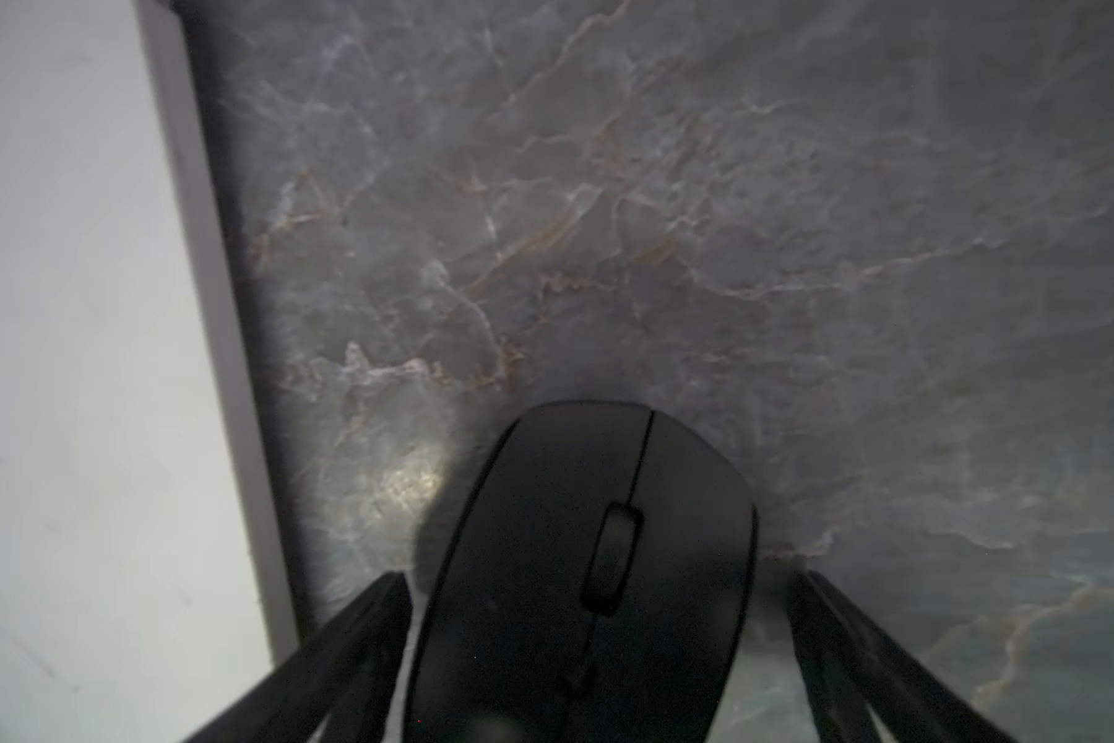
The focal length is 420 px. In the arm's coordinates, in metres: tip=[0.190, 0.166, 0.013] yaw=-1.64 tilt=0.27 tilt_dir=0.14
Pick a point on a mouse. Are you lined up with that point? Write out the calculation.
Mouse: at (621, 672)
Where the gripper would land: (600, 598)
Gap right in the picture ≈ 0.005 m
Gap up in the picture ≈ 0.002 m
Picture right, in the arm's axes = (cos(yaw), sin(yaw)) = (cos(-1.64), sin(-1.64)) = (-0.069, -0.998)
Picture up, in the arm's axes = (-sin(yaw), cos(yaw)) = (0.998, -0.069)
Move = gap right × picture right + gap up × picture up = 0.005 × (-0.069, -0.998) + 0.002 × (0.998, -0.069) = (0.002, -0.005) m
Goal = tip + move = (0.190, 0.166) + (0.002, -0.005) = (0.192, 0.161) m
Distance to move = √(0.002² + (-0.005)²) = 0.005 m
Lined up (within 0.02 m)? 0.005 < 0.02, so yes
